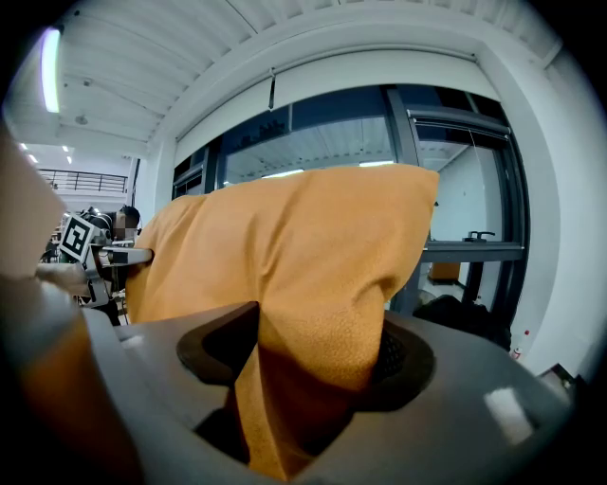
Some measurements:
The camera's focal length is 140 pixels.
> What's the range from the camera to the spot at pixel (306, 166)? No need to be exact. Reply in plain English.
Depth: 332 cm.
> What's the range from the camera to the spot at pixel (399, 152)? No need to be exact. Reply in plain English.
Depth: 65 cm.
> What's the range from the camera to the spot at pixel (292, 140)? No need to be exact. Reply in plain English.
Depth: 241 cm.
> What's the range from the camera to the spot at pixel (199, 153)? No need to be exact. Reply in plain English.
Depth: 136 cm.
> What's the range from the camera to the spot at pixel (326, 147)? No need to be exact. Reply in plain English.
Depth: 263 cm.
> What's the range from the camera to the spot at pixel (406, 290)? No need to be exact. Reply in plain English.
Depth: 63 cm.
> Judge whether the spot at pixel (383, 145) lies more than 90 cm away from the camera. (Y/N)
Y.
